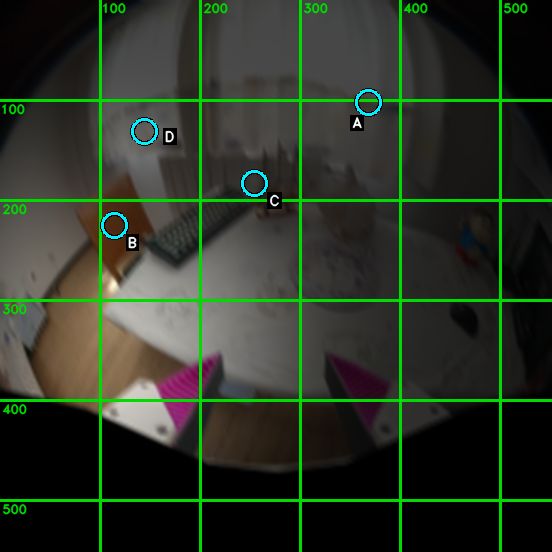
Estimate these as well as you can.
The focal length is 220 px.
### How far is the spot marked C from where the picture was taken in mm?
About 552 mm

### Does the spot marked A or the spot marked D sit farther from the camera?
The spot marked D

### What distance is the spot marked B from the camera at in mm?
About 777 mm

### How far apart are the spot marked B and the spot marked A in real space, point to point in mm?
About 1172 mm

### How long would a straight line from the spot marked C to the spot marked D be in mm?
About 892 mm

